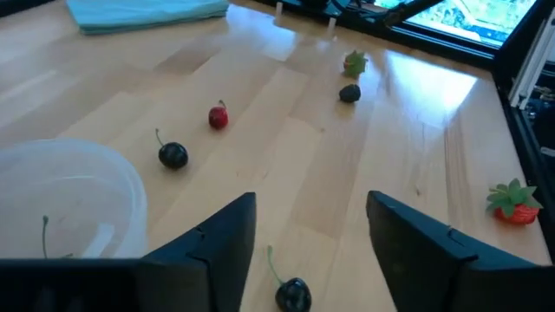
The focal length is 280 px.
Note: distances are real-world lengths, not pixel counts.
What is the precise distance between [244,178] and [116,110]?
164mm

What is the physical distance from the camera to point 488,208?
0.28 m

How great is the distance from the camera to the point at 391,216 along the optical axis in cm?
8.5

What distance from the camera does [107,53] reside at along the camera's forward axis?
0.37m

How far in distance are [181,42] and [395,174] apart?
34.9cm

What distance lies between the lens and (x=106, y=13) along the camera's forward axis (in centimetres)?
41.4

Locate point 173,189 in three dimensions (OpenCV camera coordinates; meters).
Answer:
(-0.094, 0.026, 0.246)

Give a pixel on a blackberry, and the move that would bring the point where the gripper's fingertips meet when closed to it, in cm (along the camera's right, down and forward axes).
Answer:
[349,92], offset (7.9, -10.6, 25.3)

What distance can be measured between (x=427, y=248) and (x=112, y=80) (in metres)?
0.38

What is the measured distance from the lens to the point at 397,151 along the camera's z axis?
32.1cm

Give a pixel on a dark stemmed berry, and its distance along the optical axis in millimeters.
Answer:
(293,294), 187 millimeters

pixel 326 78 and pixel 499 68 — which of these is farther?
pixel 499 68

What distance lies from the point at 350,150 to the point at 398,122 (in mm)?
94

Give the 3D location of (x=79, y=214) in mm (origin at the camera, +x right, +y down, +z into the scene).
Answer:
(-137, 38, 189)

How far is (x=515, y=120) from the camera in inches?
15.70

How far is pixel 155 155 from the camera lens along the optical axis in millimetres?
268

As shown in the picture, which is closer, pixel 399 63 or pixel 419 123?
pixel 419 123

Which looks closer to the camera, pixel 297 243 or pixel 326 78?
pixel 297 243

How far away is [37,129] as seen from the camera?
0.27 metres
